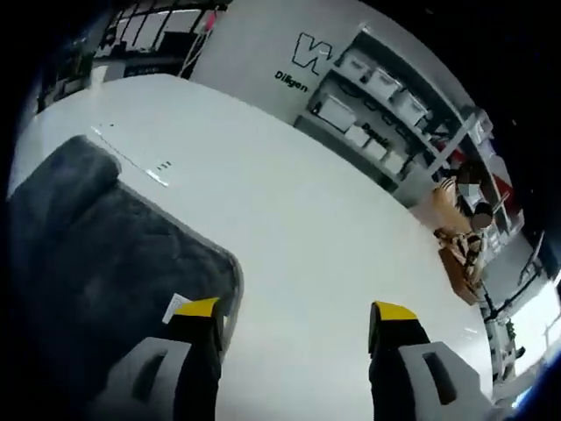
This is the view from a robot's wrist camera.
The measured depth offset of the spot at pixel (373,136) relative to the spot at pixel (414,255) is 64.1 inches.
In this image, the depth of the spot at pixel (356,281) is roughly 10.5 inches.
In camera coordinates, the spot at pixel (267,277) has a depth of 7.8 inches.
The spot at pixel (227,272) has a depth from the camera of 6.7 inches.
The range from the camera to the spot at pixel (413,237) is 23.1 inches.
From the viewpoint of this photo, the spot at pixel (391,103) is 57.3 inches away.
